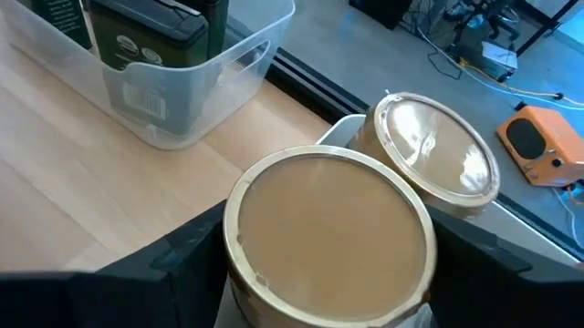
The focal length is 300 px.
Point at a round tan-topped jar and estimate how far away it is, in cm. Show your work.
Position in the image: (329, 227)
Edge pixels: (224, 236), (434, 236)
Span in pixels = 434 − 224 = 210 px
True span ≈ 5.9 cm
Distance from the camera = focal length × true span ÷ span in pixels = 300 × 5.9 ÷ 210 = 8.4 cm
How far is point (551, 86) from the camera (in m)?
2.899
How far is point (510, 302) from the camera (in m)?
0.060
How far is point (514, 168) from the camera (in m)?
1.980
